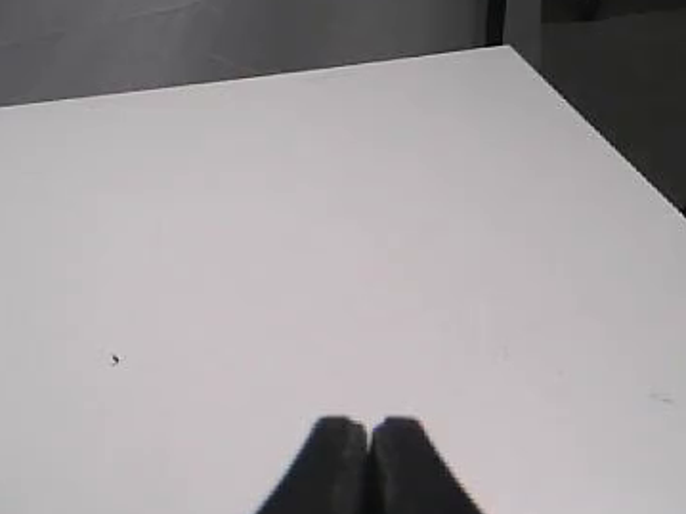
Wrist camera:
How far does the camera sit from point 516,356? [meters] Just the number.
0.408
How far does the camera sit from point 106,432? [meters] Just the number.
0.381
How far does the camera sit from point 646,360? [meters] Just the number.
0.402
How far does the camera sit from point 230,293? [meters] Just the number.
0.459
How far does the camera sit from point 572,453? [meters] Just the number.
0.358
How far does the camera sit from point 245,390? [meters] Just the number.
0.399
